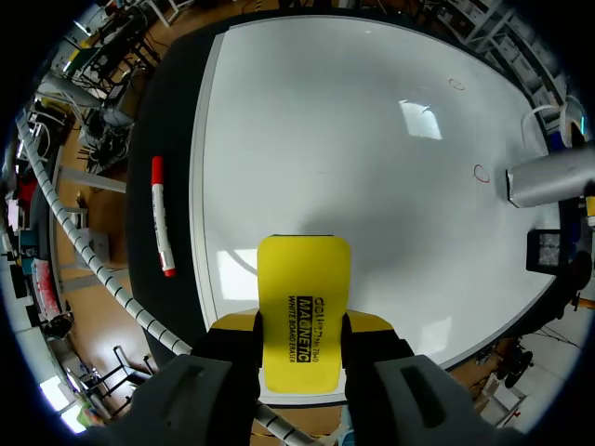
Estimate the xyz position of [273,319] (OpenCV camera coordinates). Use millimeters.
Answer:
(-14, 46, 90)

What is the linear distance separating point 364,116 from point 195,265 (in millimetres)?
239

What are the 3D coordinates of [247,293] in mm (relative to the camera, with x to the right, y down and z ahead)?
(-53, 64, 178)

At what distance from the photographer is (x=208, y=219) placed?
0.18m

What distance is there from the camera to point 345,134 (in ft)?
0.59

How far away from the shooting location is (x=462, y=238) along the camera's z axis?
0.571 feet

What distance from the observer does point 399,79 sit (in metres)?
0.18

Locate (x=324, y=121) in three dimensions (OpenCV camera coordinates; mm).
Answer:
(23, -109, 180)

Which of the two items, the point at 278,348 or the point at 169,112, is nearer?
the point at 278,348

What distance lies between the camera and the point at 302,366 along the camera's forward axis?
0.09 m

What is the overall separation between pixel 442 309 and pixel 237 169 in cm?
27.8

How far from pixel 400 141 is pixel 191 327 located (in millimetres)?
318

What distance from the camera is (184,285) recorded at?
7.26 inches

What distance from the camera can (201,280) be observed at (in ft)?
0.59

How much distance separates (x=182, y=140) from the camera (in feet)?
0.61

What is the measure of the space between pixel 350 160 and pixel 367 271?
0.356 ft

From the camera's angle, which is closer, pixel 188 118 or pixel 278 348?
pixel 278 348

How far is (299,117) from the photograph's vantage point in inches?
7.11

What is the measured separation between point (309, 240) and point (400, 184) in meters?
0.14

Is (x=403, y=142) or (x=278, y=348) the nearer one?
(x=278, y=348)

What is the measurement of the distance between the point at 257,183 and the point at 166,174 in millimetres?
122
